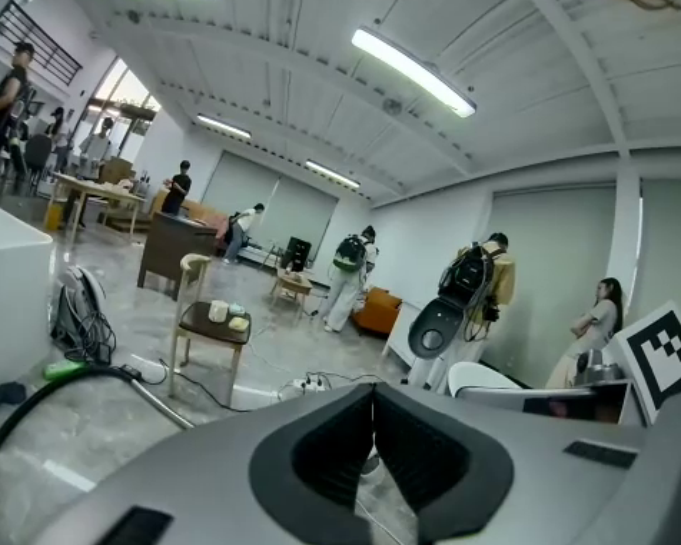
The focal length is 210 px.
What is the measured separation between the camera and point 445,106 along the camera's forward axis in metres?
1.849

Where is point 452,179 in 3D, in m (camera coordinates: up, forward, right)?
(1.464, 2.918, 1.696)

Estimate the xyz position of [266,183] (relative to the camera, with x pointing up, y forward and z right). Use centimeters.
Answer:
(207.6, 487.9, -176.2)

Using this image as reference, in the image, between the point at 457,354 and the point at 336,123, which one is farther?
the point at 336,123

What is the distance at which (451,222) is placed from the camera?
2.939 m

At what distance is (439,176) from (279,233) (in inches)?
147.23

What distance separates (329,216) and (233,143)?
9.519 ft

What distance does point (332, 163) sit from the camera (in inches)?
173.58

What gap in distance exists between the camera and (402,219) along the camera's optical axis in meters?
4.364

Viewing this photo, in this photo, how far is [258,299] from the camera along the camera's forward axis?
119.70 inches

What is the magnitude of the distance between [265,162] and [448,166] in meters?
4.114

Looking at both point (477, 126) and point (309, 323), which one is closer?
point (477, 126)

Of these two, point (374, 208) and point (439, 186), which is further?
point (374, 208)

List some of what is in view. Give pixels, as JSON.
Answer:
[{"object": "wand", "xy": [162, 404]}]

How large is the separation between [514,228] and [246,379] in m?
3.016

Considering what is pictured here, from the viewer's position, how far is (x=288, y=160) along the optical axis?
4.914m

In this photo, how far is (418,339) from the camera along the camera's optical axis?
139.4cm

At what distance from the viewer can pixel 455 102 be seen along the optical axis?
1.416 meters
